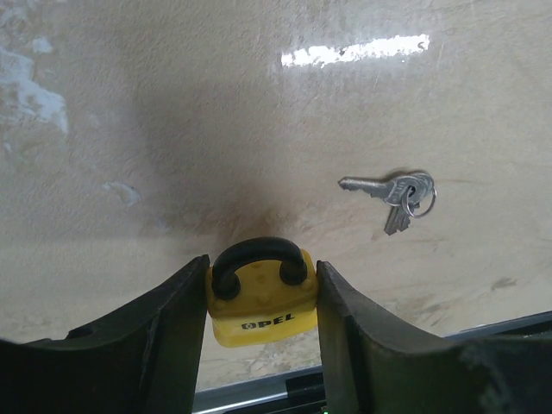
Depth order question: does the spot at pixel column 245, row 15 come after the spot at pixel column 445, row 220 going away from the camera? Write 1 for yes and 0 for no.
0
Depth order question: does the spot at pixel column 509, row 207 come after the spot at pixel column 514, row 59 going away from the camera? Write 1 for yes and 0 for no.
1
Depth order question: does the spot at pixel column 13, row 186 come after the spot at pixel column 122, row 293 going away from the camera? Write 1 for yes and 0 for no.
0
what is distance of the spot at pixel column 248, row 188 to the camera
From the lens, the spot at pixel column 248, row 188 is about 149 millimetres away.
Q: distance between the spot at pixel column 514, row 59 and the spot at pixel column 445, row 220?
The segment joining the spot at pixel column 514, row 59 and the spot at pixel column 445, row 220 has a length of 89 millimetres.
